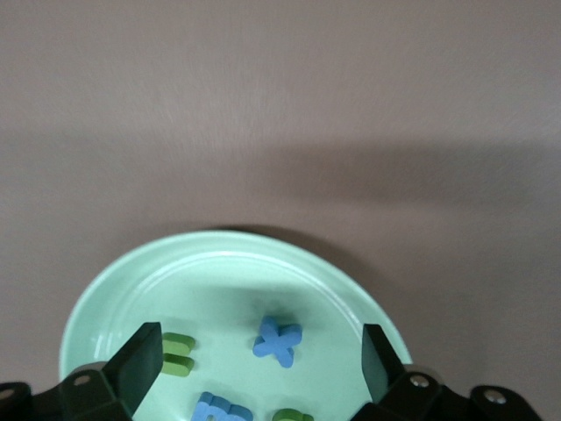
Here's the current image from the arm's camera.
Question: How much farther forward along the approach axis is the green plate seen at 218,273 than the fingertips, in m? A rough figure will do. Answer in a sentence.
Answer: The approach depth from the fingertips to the green plate seen at 218,273 is about 0.03 m.

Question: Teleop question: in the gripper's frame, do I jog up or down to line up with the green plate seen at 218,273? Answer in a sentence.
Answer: To aim directly at the green plate seen at 218,273, the end effector must shift, in its own frame, up.

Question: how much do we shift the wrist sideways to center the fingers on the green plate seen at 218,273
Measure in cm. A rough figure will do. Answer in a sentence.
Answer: Seen from the wrist camera, the green plate seen at 218,273 is offset from the fingertips by 3 cm left.

